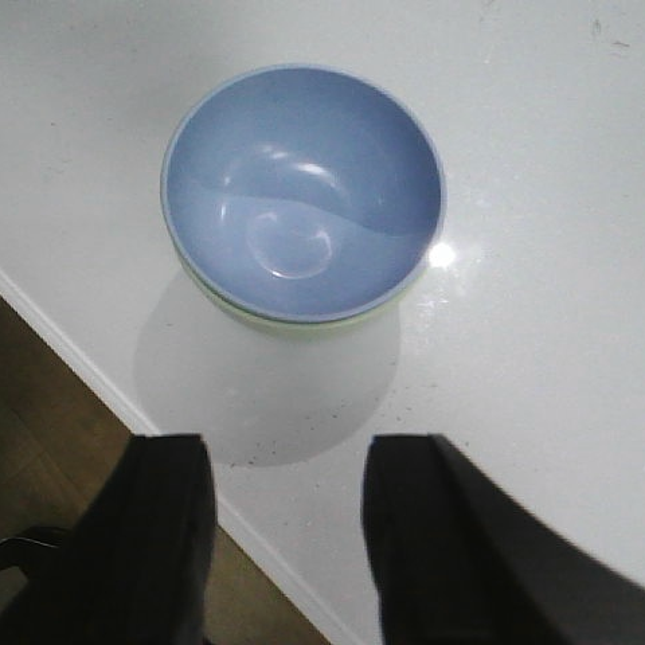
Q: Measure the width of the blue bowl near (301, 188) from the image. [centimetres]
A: Around 13.5cm, I'd say.
